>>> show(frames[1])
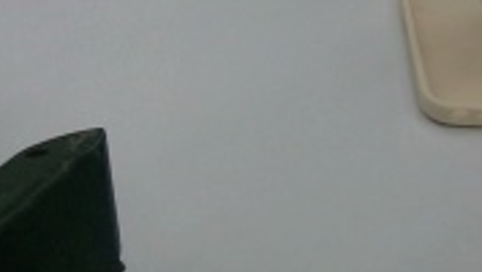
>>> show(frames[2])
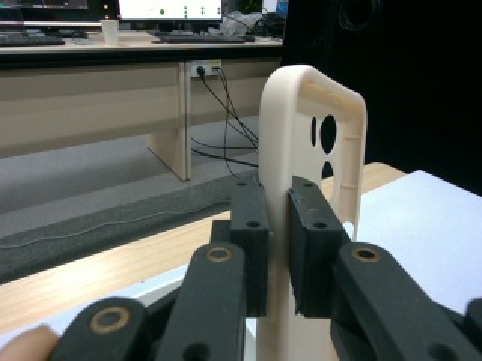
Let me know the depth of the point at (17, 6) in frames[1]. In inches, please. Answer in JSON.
{"estimate_in": 15.9}
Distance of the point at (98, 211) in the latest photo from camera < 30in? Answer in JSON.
{"estimate": false}
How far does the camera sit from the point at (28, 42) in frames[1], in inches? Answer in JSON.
{"estimate_in": 14.5}
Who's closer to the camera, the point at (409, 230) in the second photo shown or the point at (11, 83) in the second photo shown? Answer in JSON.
{"estimate": "point at (409, 230) in the second photo shown"}
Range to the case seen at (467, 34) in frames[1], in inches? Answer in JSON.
{"estimate_in": 13.8}
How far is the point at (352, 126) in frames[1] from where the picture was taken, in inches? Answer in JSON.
{"estimate_in": 11.5}
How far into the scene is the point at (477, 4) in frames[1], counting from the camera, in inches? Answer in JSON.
{"estimate_in": 14.8}
